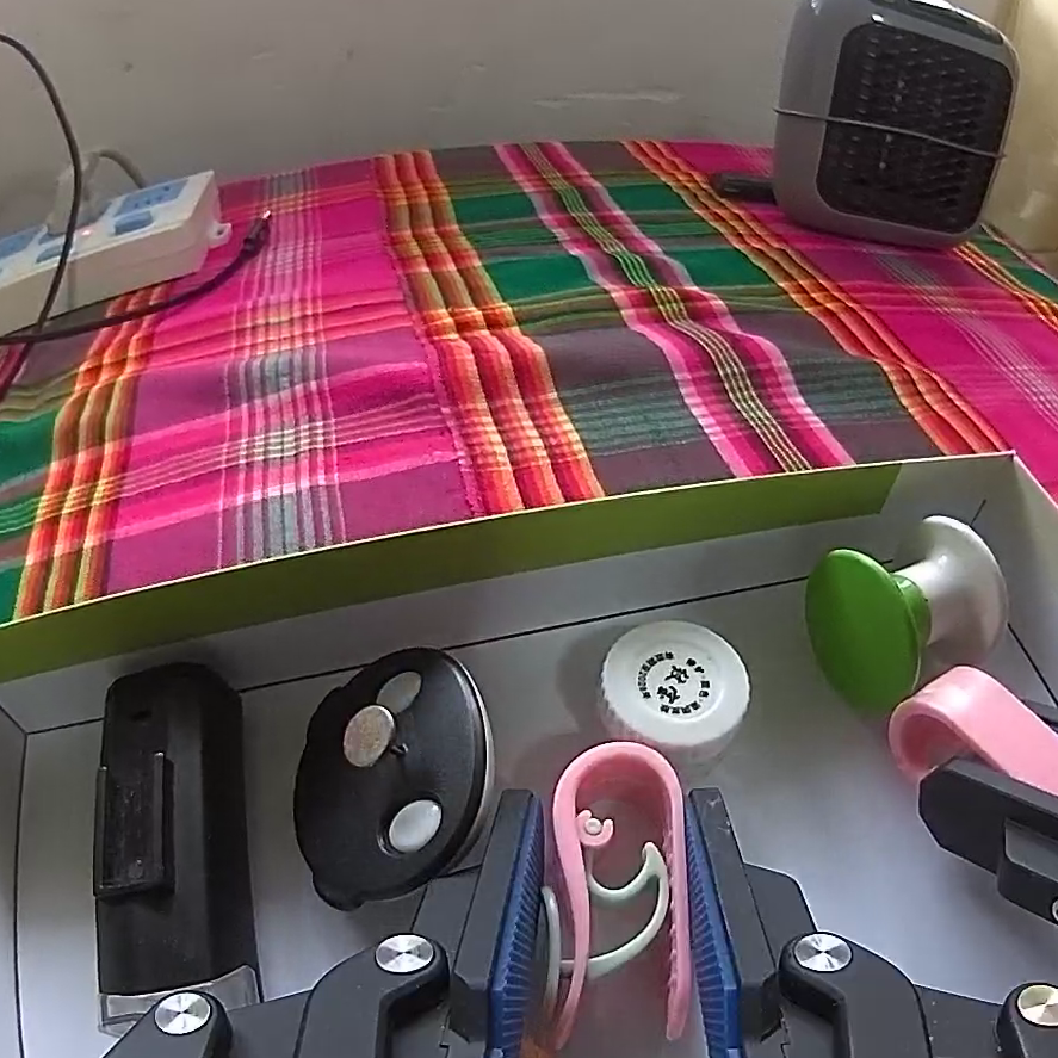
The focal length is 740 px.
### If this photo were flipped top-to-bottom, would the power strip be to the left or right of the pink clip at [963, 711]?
Left.

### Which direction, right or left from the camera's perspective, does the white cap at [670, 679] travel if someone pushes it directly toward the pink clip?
Right.

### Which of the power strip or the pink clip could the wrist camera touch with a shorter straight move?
The pink clip.

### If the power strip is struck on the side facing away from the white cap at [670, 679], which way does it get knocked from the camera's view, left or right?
Right.

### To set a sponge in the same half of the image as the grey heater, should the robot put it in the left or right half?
Right.

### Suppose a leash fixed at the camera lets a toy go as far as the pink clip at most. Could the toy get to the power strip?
No.

